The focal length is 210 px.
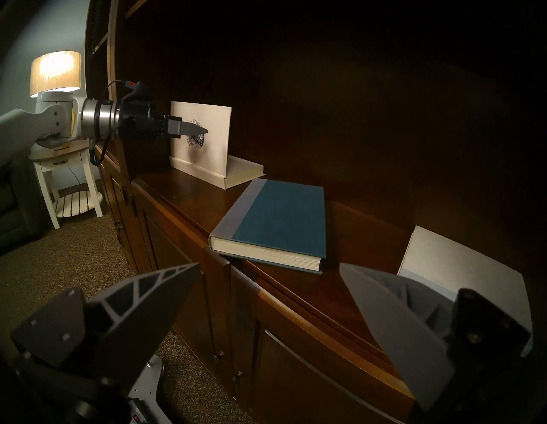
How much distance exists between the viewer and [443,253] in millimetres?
305

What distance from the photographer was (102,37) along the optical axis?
1.750 ft

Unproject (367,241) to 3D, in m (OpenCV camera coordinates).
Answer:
(0.171, 0.055, 0.353)

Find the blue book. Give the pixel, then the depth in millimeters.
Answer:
(280, 219), 334 millimeters

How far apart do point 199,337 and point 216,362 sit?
8.6 cm

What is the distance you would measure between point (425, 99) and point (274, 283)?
1.268ft

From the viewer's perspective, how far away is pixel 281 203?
1.255 feet

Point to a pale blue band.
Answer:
[428, 281]

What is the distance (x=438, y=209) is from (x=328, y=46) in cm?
38.3

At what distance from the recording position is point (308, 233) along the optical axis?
1.001ft

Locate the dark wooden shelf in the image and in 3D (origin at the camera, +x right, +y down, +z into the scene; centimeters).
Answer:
[192,200], at (-16.3, -2.0, 43.1)

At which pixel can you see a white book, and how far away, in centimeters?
[213, 124], 45.4 centimeters

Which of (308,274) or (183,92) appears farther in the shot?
(183,92)

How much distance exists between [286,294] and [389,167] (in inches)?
12.28

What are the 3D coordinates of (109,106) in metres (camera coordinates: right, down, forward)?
(-0.292, -0.189, 0.327)

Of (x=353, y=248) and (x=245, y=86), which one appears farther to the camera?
(x=245, y=86)

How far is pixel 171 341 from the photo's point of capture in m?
0.85

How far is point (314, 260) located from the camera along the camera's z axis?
268mm

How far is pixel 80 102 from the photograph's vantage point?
295 mm

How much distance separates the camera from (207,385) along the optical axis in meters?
0.72

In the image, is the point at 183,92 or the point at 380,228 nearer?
the point at 380,228
